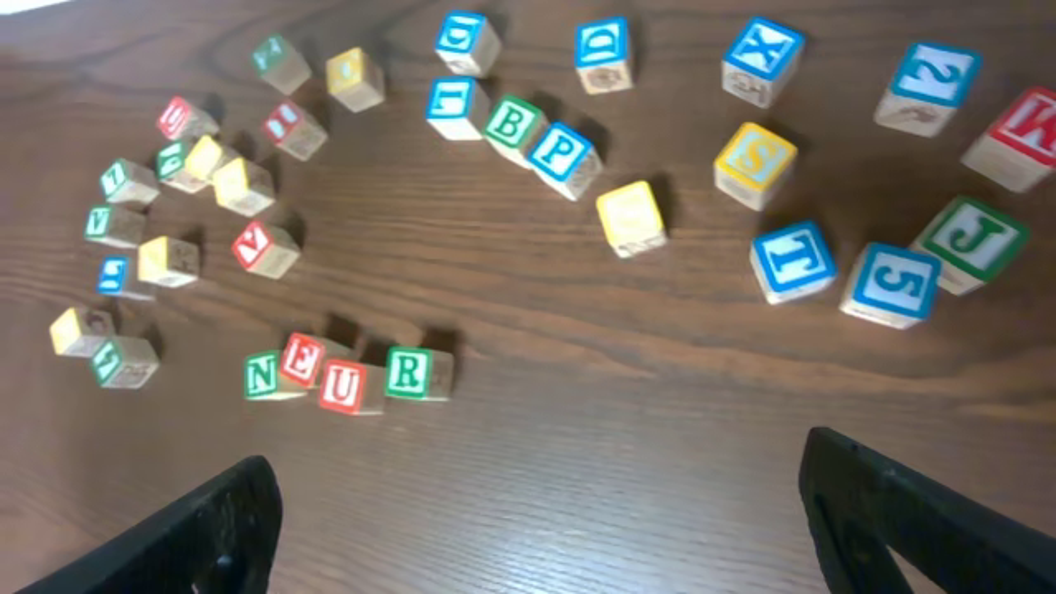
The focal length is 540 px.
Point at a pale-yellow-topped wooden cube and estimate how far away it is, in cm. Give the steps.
Position in the image: (167, 254)
Edge pixels: (168, 238), (168, 286)
Apparent size = 286 − 238 = 48 px
True size ≈ 4.0 cm
Depth = focal length × true size / apparent size = 540 × 4.0 / 48 = 45.0 cm
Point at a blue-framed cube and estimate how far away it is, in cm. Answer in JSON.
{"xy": [794, 264], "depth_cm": 26.0}
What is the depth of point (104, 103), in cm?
54.4
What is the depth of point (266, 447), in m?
0.385
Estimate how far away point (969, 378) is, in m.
0.251
